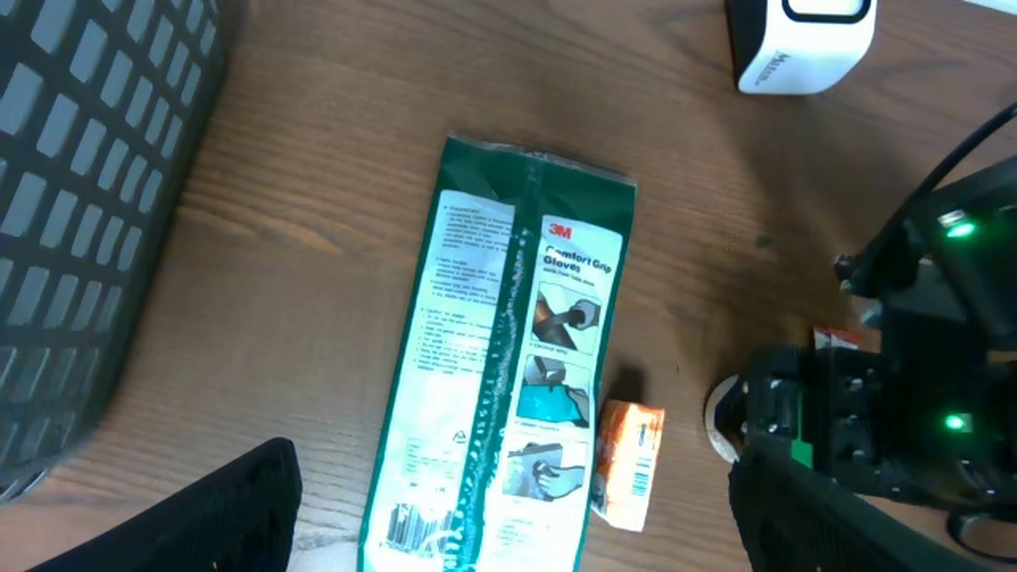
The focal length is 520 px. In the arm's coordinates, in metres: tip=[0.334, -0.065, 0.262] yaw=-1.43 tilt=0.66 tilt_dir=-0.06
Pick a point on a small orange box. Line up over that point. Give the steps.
Small orange box: pixel (630, 421)
Going straight down, the gripper lands at: (453, 409)
Offset right in the image ≈ 0.110 m
Offset up in the image ≈ -0.007 m
Image right, in the arm's axes = (cos(yaw), sin(yaw)) = (cos(-1.43), sin(-1.43)) = (0.140, -0.990)
Image up, in the arm's axes = (-sin(yaw), cos(yaw)) = (0.990, 0.140)
Move = offset right × image right + offset up × image up = 0.110 × (0.140, -0.990) + (-0.007) × (0.990, 0.140) = (0.008, -0.110) m
Goal = tip + move = (0.334, -0.065) + (0.008, -0.110) = (0.342, -0.175) m
Length of the move = √(0.008² + (-0.110)²) = 0.110 m
Already lined up (within 0.02 m)? 0.110 ≥ 0.02, so no
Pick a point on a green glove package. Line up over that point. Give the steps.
Green glove package: pixel (479, 499)
Going straight down, the gripper lands at: (453, 409)
Offset right in the image ≈ 0.018 m
Offset up in the image ≈ -0.053 m
Image right, in the arm's axes = (cos(yaw), sin(yaw)) = (cos(-1.43), sin(-1.43)) = (0.140, -0.990)
Image up, in the arm's axes = (-sin(yaw), cos(yaw)) = (0.990, 0.140)
Move = offset right × image right + offset up × image up = 0.018 × (0.140, -0.990) + (-0.053) × (0.990, 0.140) = (-0.050, -0.025) m
Goal = tip + move = (0.334, -0.065) + (-0.050, -0.025) = (0.284, -0.090) m
Length of the move = √((-0.050)² + (-0.025)²) = 0.056 m
Already lined up (within 0.02 m)? 0.056 ≥ 0.02, so no
